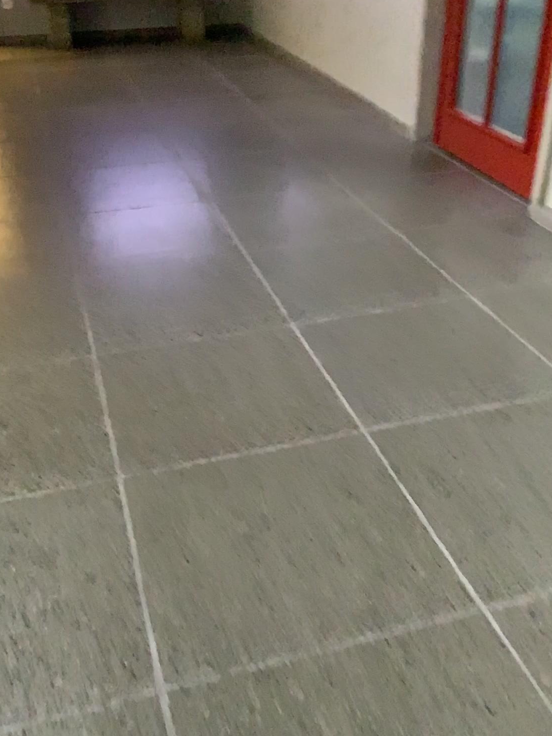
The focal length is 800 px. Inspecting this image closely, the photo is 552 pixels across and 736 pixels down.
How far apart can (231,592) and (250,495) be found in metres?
0.33

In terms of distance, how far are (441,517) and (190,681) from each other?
737 millimetres

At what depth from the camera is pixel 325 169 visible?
14.1 feet

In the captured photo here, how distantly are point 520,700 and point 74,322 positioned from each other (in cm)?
194

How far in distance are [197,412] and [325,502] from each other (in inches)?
20.8

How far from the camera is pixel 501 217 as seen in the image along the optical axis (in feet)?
11.9

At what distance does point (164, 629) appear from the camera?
164cm

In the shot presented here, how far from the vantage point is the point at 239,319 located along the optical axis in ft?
9.27

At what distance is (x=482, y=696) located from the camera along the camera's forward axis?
1.49 metres

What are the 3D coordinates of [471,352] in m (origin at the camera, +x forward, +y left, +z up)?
(2.60, -0.64, 0.05)

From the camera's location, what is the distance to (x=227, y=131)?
16.3 feet

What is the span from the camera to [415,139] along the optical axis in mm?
4635

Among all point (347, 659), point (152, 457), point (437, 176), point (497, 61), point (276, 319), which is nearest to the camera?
point (347, 659)

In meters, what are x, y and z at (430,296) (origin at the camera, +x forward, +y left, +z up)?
(2.96, -0.57, 0.26)

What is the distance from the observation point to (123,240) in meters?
3.48

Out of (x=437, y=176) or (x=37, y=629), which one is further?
(x=437, y=176)

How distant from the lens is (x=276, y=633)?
5.34ft

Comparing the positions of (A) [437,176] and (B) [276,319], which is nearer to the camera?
(B) [276,319]

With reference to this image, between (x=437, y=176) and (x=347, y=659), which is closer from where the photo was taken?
(x=347, y=659)

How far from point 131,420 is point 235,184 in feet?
6.95

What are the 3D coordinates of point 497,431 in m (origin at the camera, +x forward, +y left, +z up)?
(2.22, -0.62, -0.18)

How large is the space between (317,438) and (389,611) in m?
0.63

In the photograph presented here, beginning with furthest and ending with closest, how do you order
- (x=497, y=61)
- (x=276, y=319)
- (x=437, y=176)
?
1. (x=437, y=176)
2. (x=497, y=61)
3. (x=276, y=319)
